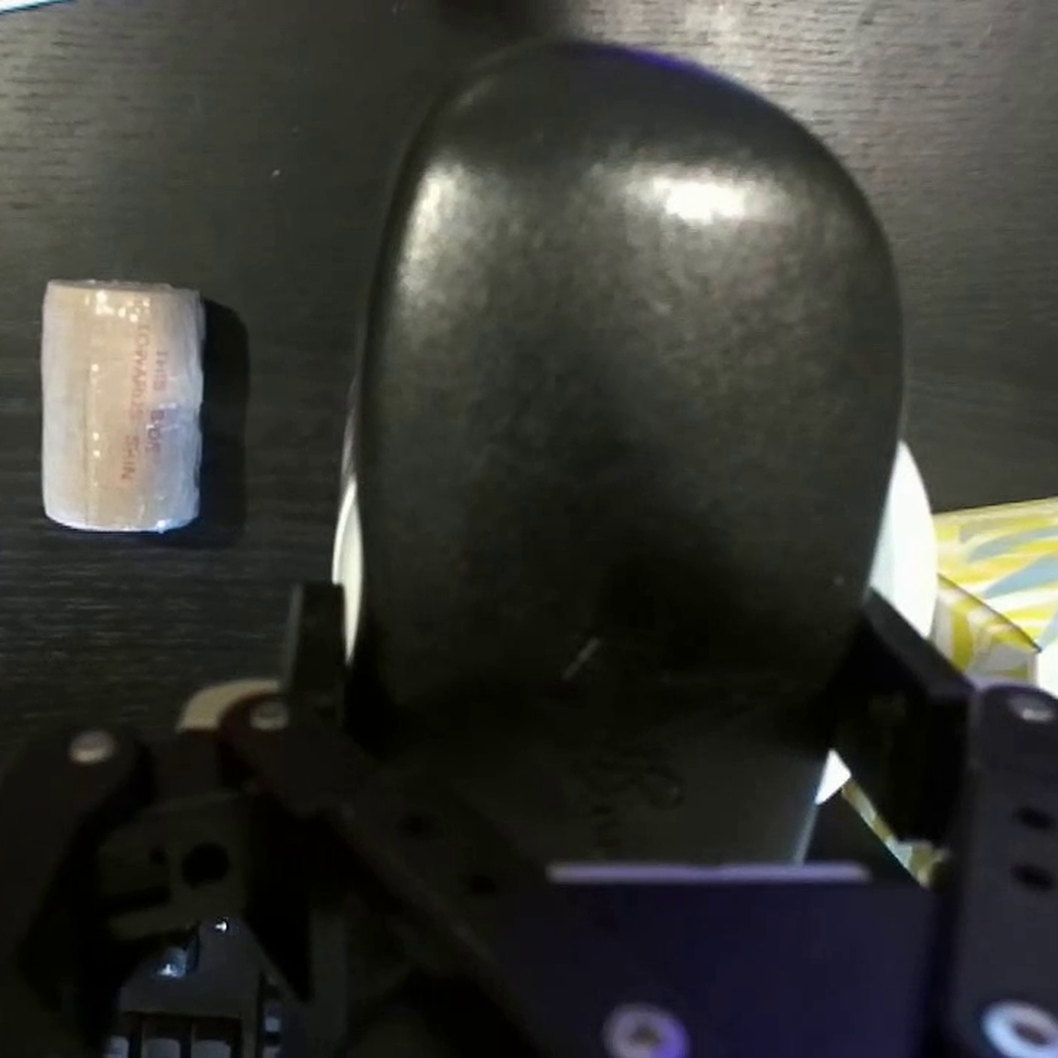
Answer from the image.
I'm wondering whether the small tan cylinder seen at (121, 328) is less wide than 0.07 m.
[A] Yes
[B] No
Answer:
A
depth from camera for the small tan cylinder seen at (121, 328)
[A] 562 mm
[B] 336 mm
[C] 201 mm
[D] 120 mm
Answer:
B
